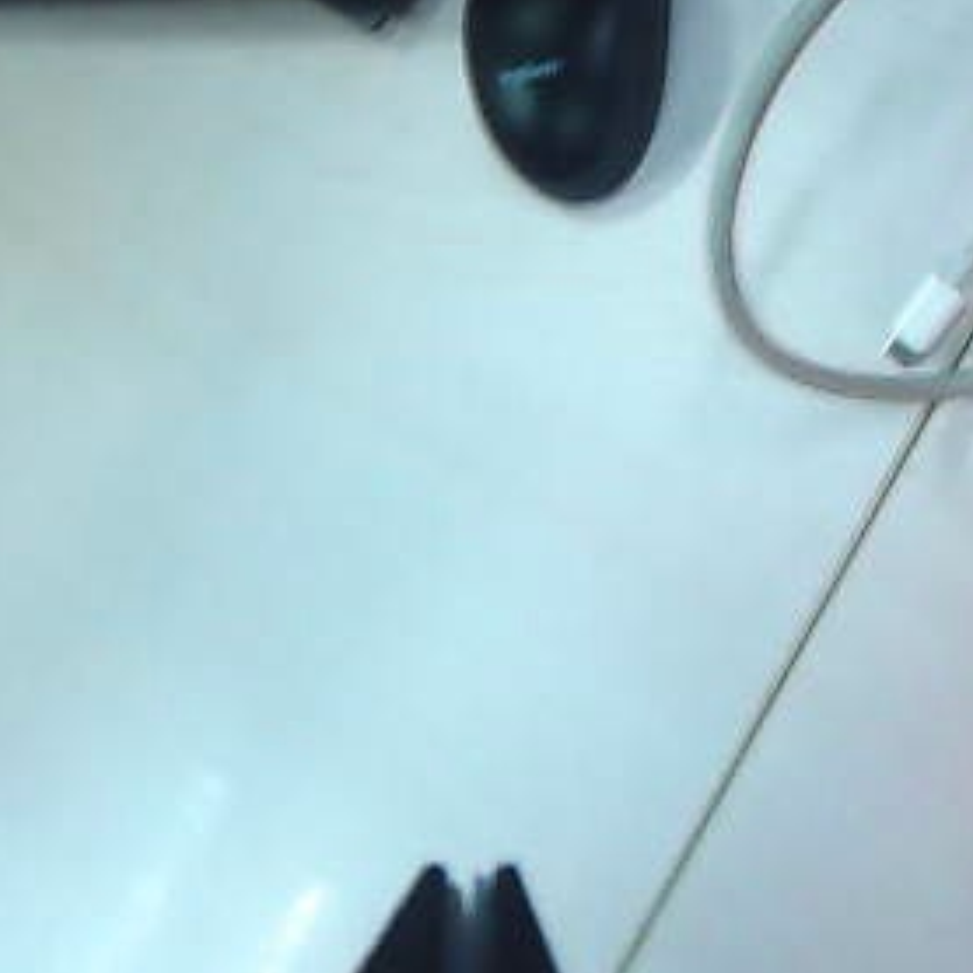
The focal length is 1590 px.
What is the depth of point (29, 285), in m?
0.605
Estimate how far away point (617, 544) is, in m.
0.436
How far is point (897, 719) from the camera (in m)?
0.382
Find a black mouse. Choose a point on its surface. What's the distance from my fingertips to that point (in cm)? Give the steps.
Where the fingertips would meet: pixel (466, 887), depth ≈ 9.6 cm
Black mouse: pixel (568, 19), depth ≈ 45.2 cm
Ahead = object depth - fingertip depth = 45.2 - 9.6 = 35.6 cm
Right of the fingertips ≈ -0.4 cm
Down from the fingertips ≈ -10.8 cm
Straight-line distance = sqrt(ahead^2 + right^2 + down^2) = sqrt(35.6^2 + (-0.4)^2 + (-10.8)^2) = 37.2 cm
